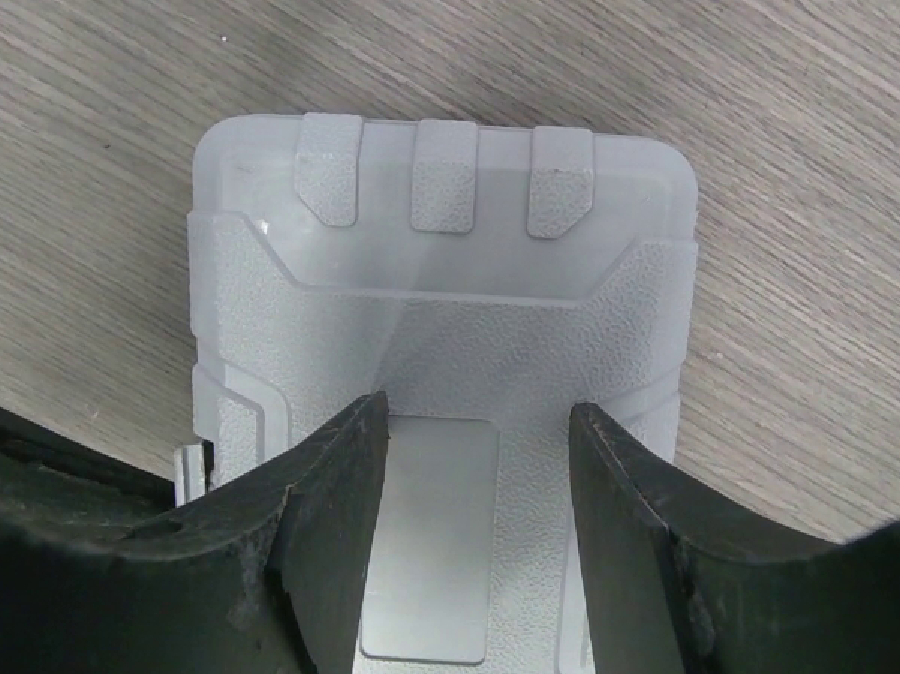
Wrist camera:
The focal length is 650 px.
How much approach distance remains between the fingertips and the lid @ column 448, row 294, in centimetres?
1.8 centimetres
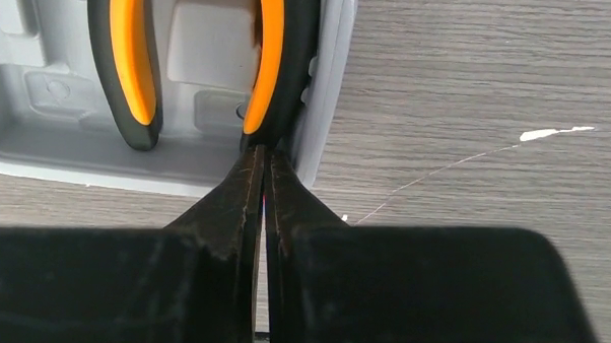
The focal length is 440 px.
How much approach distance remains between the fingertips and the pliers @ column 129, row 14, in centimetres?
0.6 centimetres
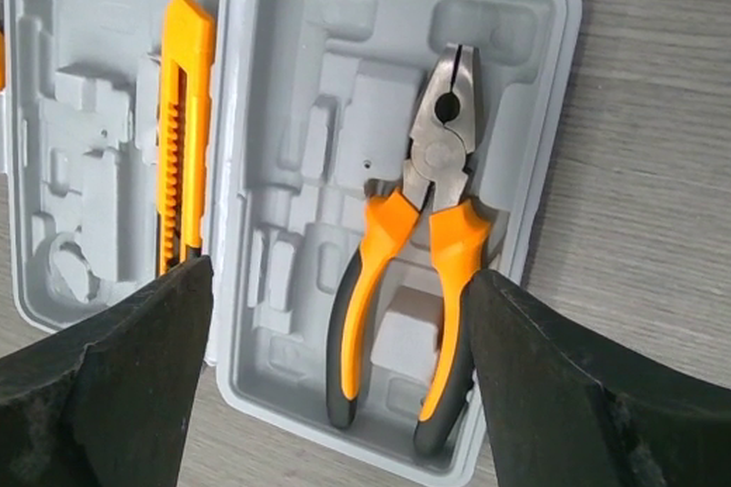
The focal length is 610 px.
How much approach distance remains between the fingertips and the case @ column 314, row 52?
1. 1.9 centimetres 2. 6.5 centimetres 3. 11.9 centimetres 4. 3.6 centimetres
3. 11.9 centimetres
